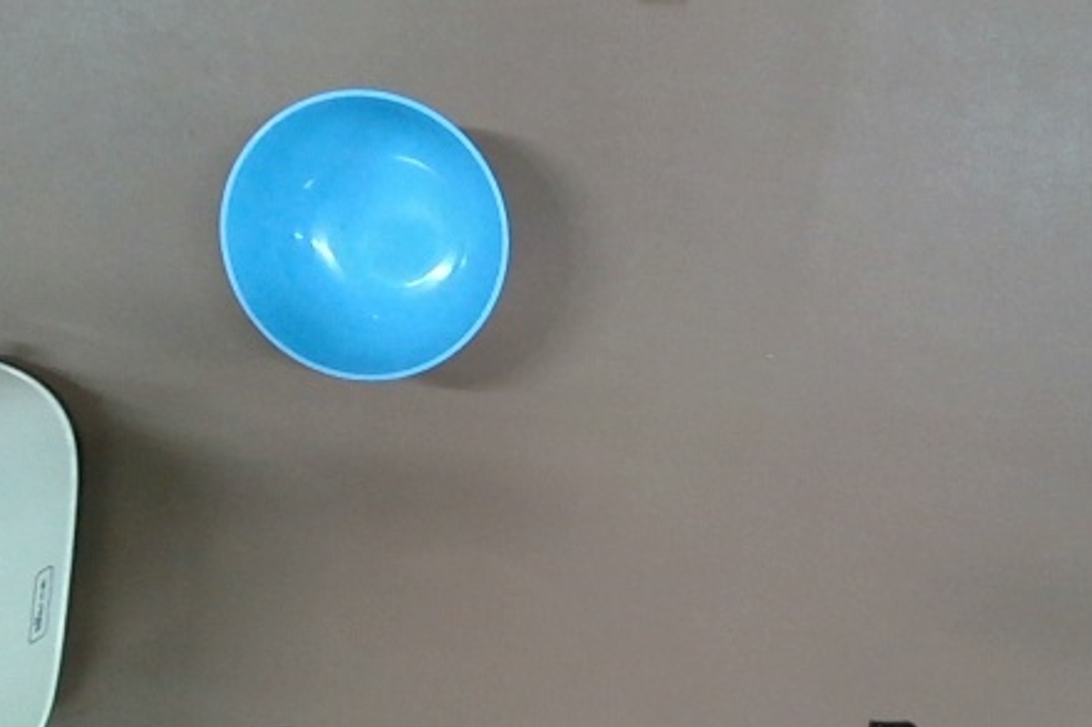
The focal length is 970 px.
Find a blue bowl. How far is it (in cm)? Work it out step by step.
Pixel: (361, 207)
Endpoints: (364, 90), (364, 378)
Span in pixels = 378 - 90 = 288 px
True span ~ 13.3 cm
Distance from the camera = focal length * true span / span in pixels = 970 * 13.3 / 288 = 44.8 cm
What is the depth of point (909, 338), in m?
0.511
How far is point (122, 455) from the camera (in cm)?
52.2
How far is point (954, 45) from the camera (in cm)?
48.4
